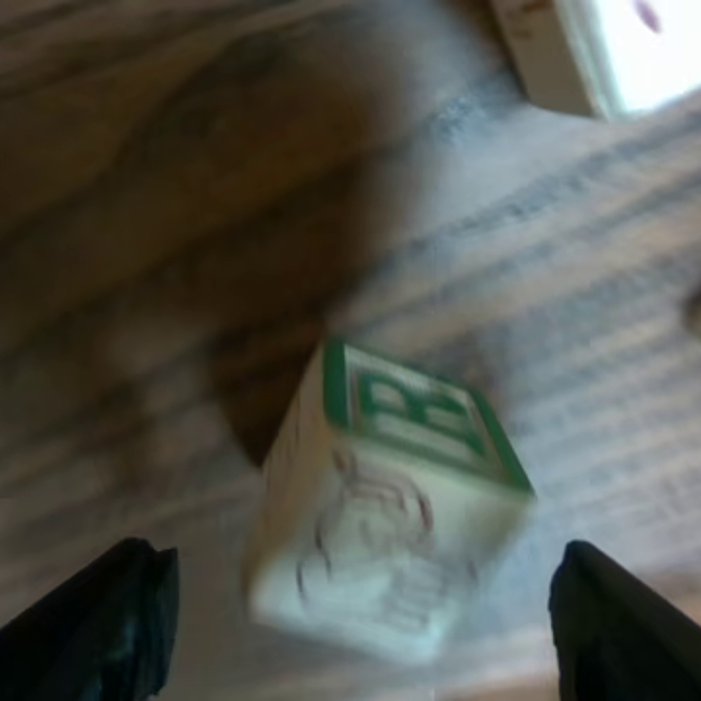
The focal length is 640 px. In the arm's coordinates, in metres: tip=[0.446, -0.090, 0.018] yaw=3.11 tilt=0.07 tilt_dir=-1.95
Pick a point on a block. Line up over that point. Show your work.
Block: at (400, 499)
Where the gripper would land: (336, 576)
Gap right in the picture ≈ 0.007 m
Gap up in the picture ≈ 0.022 m
Picture right, in the arm's axes = (cos(yaw), sin(yaw)) = (cos(3.11), sin(3.11)) = (-1.000, 0.032)
Picture up, in the arm's axes = (-sin(yaw), cos(yaw)) = (-0.032, -1.000)
Move = gap right × picture right + gap up × picture up = 0.007 × (-1.000, 0.032) + 0.022 × (-0.032, -1.000) = (-0.008, -0.022) m
Goal = tip + move = (0.446, -0.090) + (-0.008, -0.022) = (0.438, -0.112) m
Distance to move = √((-0.008)² + (-0.022)²) = 0.023 m
Lined up already (within 0.02 m)? 0.023 ≥ 0.02, so no
